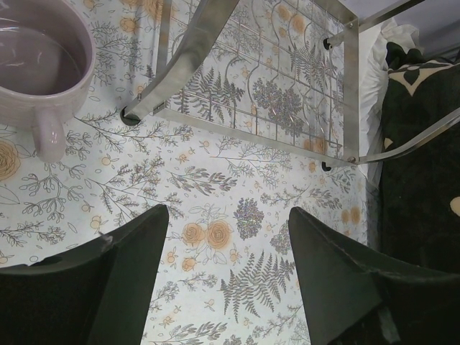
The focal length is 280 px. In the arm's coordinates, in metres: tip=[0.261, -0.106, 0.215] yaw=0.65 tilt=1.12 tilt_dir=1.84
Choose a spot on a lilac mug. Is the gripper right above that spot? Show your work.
Lilac mug: pixel (47, 41)
Spot straight below the gripper: (115, 210)
Offset right in the picture ≈ -0.078 m
Offset up in the picture ≈ 0.166 m
Picture right, in the arm's axes = (cos(yaw), sin(yaw)) = (cos(0.65), sin(0.65)) = (0.796, 0.605)
Picture up, in the arm's axes = (-sin(yaw), cos(yaw)) = (-0.605, 0.796)
Move = offset right × picture right + offset up × picture up = -0.078 × (0.796, 0.605) + 0.166 × (-0.605, 0.796) = (-0.163, 0.085) m
Goal = tip + move = (0.261, -0.106) + (-0.163, 0.085) = (0.098, -0.021) m
Distance to move = √((-0.163)² + 0.085²) = 0.184 m
Lined up (within 0.02 m)? 0.184 ≥ 0.02, so no
